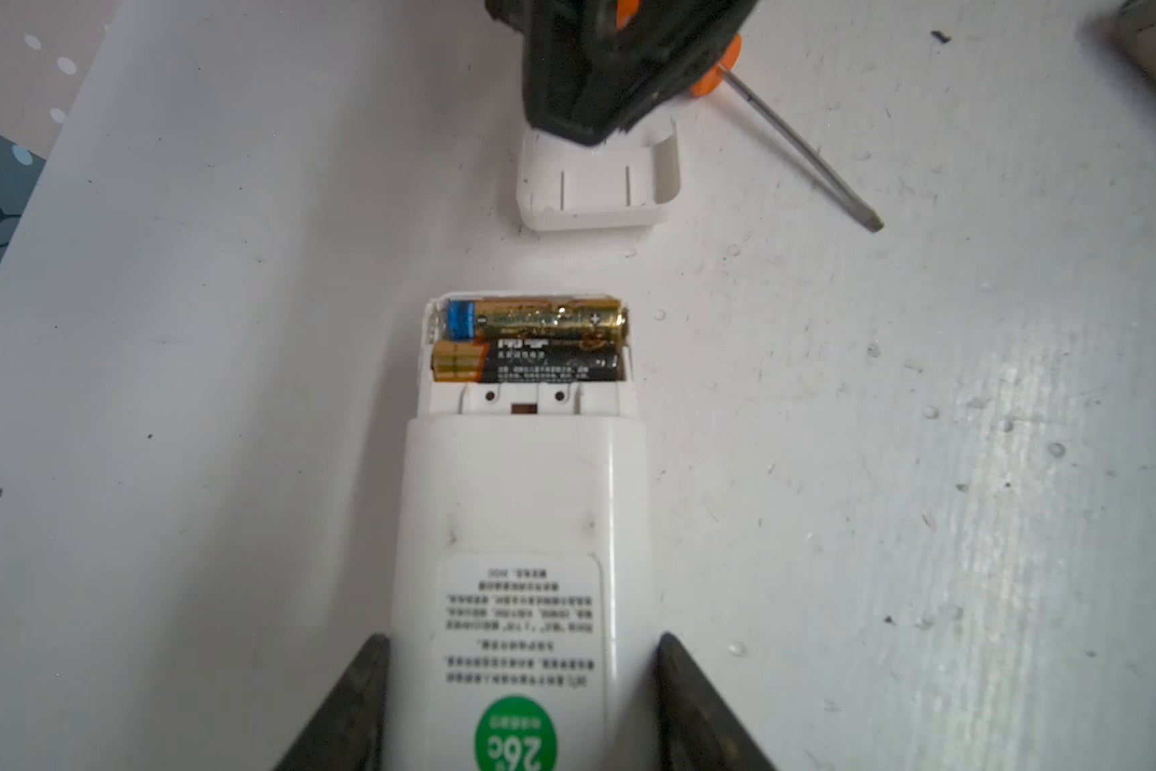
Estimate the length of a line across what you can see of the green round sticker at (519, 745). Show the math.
Real size ≈ 1.4 cm
Endpoints: (475, 748), (556, 743)
Apparent size = √((556 - 475)² + (748 - 743)²) = 81 px
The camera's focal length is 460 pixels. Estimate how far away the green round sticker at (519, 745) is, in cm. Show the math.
Distance = focal length × real size / apparent size = 460 × 1.4 / 81 = 8.0 cm
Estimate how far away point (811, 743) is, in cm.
12.2
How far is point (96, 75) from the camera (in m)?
0.262
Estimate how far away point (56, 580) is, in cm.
19.4
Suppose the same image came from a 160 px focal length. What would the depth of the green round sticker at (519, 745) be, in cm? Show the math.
Distance = focal length × real size / apparent size = 160 × 1.4 / 81 = 2.8 cm
